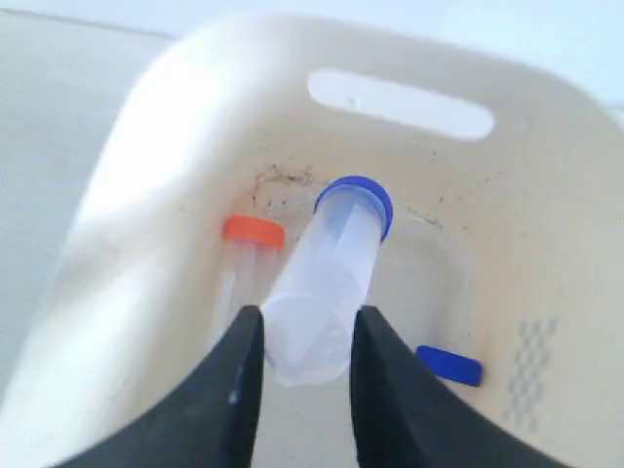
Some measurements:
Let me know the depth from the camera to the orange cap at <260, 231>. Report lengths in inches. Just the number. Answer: 10.6
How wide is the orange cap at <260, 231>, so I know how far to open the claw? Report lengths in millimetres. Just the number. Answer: 14
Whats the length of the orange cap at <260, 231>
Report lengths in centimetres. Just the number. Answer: 3.4
